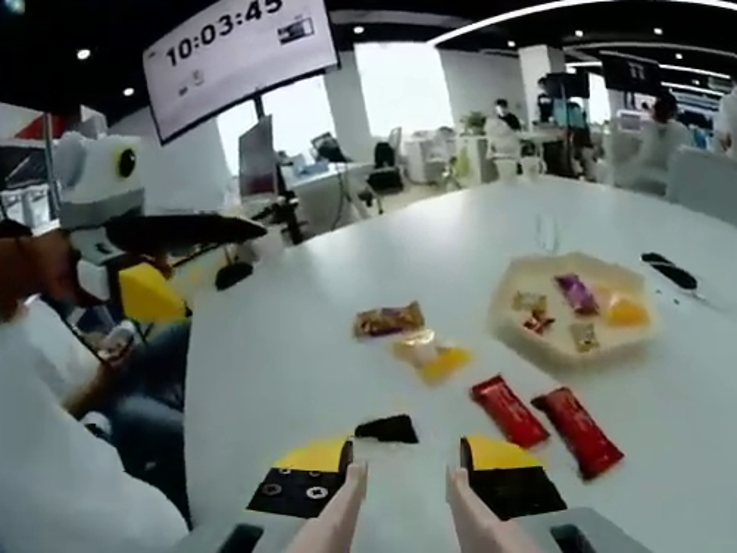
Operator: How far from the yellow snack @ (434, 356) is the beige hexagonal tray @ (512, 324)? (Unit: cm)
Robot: Best guess: 9.0 centimetres.
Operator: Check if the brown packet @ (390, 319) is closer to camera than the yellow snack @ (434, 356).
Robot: No
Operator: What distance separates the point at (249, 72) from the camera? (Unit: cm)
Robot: It's about 65.8 centimetres away.
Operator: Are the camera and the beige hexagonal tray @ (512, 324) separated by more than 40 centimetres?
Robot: No
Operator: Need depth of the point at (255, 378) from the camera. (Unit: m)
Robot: 0.349 metres or so.
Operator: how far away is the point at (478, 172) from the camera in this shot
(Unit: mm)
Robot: 3705 millimetres, roughly.
